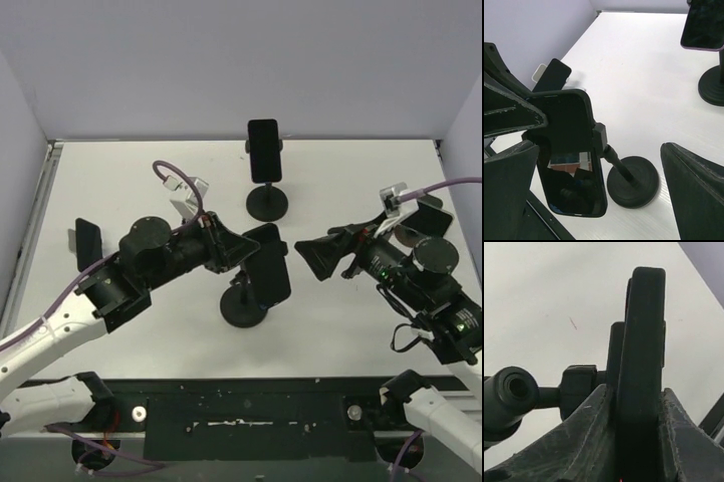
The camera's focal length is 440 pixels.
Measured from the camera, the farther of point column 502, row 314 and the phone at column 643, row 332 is point column 502, row 314.
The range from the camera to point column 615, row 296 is 60 cm.
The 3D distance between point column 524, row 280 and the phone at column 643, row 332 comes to 41 cm.
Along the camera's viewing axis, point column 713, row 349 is 68 cm out.
